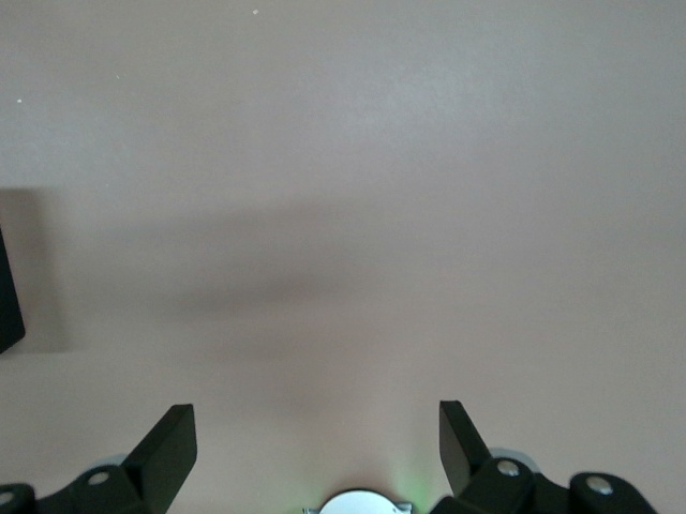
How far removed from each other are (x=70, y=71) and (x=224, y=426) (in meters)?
0.558

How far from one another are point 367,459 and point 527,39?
0.658 metres

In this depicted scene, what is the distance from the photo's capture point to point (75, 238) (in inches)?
23.33

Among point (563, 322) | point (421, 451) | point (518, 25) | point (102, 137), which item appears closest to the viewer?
point (518, 25)

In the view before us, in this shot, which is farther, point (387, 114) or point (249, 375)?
point (249, 375)

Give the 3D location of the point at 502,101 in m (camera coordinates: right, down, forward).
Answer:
(0.202, -0.204, 0.533)

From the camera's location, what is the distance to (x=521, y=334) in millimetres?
617

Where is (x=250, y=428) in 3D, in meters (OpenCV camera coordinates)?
(-0.154, 0.276, 0.669)

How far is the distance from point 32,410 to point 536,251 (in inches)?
32.46

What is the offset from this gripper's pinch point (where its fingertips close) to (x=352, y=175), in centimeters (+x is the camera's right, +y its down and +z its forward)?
(1.9, -17.3, 39.8)

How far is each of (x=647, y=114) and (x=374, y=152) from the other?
0.357 m

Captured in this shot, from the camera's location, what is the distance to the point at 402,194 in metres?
0.567

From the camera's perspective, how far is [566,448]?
0.666m

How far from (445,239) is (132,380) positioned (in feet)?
1.737

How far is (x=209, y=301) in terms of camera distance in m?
0.613

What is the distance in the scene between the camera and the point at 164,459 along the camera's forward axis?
0.124 m

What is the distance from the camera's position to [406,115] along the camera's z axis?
0.541m

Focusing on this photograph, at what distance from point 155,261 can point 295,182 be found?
0.236m

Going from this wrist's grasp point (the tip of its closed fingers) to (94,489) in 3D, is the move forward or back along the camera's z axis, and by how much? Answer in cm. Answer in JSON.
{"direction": "back", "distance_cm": 6.5}

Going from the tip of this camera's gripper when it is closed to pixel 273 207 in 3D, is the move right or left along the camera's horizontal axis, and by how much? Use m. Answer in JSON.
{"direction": "left", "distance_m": 0.089}

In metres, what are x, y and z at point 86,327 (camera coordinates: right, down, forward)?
(-0.396, 0.105, 0.628)

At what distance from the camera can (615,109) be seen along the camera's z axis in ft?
1.747

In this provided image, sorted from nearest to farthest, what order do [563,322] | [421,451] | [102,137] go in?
[102,137] → [563,322] → [421,451]

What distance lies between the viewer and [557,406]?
64.7cm

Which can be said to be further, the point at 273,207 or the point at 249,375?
the point at 249,375

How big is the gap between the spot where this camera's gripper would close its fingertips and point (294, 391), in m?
0.512

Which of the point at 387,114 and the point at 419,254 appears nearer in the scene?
the point at 387,114
